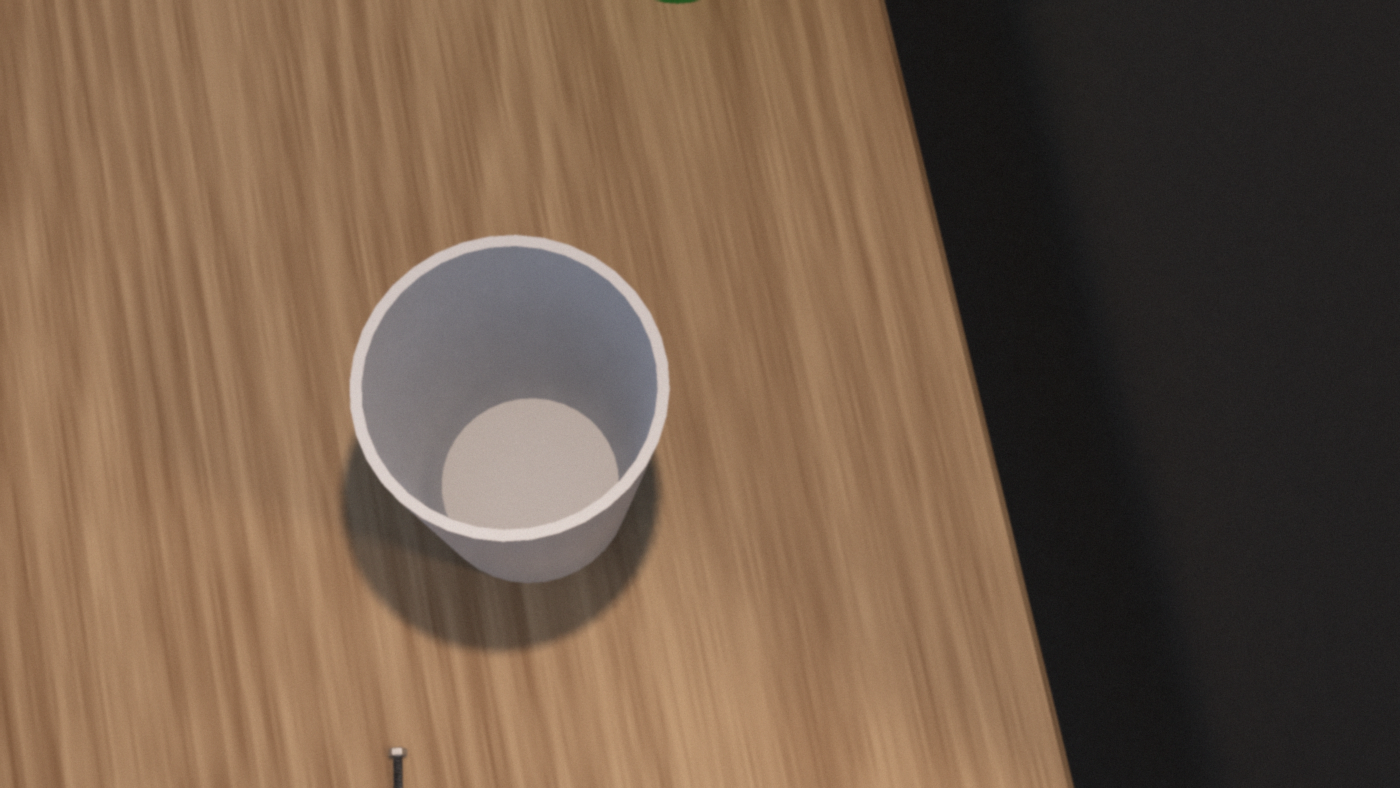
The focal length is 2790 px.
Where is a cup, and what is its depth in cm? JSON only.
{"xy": [512, 401], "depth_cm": 81.9}
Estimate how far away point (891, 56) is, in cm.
85.5
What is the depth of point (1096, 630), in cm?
93.1
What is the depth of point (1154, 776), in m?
0.88
